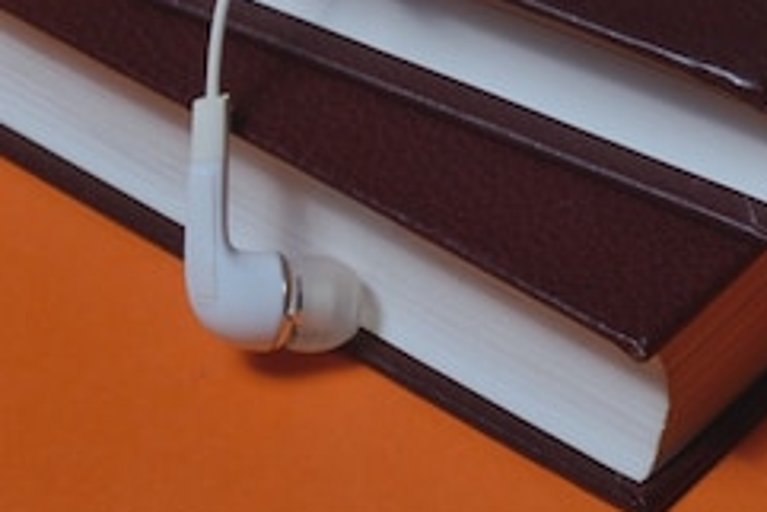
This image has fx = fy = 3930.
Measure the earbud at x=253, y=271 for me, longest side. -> around 3.0 centimeters
